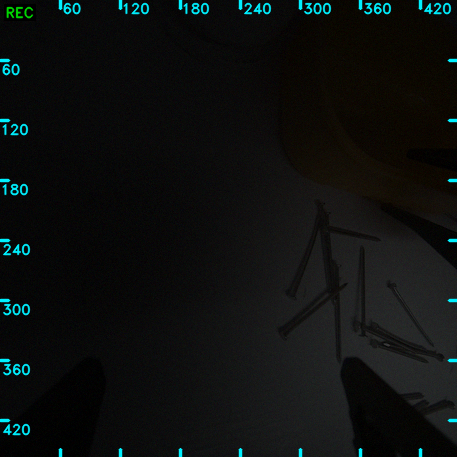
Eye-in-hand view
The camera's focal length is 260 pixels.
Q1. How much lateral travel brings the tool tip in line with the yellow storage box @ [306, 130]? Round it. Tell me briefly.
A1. Just about 6 centimetres to the right.

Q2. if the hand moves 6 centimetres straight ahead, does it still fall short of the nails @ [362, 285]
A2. yes

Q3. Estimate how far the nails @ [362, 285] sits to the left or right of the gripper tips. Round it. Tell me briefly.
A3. Approximately 12 centimetres to the right.

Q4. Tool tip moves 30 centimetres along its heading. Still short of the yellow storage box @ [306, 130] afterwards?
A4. no

